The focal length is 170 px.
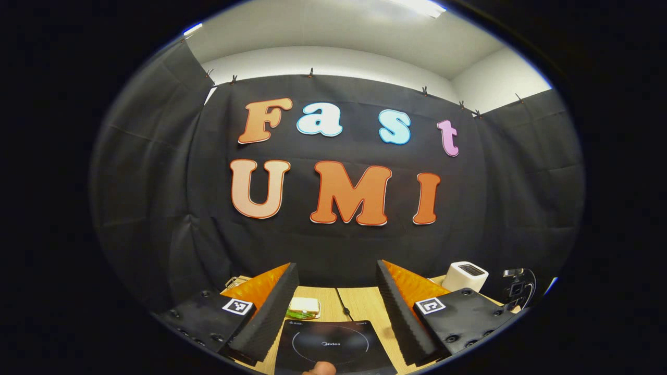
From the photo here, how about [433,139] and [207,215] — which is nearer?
[207,215]

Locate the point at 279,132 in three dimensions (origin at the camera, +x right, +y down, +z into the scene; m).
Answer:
(-0.263, -0.313, 0.743)

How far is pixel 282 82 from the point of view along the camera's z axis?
83.1cm

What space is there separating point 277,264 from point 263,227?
22.0 centimetres

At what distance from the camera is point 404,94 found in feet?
2.87

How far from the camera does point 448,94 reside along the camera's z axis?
152.3cm

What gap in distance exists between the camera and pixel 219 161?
0.70m

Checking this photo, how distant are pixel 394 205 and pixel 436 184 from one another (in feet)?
0.94

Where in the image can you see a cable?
(345, 309)

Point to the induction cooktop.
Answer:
(331, 344)

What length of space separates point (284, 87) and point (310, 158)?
602mm

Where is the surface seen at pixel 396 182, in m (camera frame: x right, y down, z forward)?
(0.299, -0.036, 0.738)

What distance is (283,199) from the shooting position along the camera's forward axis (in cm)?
69.7

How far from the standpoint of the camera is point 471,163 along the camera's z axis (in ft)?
2.64

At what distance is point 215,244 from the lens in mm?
659

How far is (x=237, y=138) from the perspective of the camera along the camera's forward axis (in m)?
0.72

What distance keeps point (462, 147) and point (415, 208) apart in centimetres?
62.8

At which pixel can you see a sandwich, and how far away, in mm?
(304,307), 453 mm

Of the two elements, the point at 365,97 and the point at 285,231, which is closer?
the point at 285,231
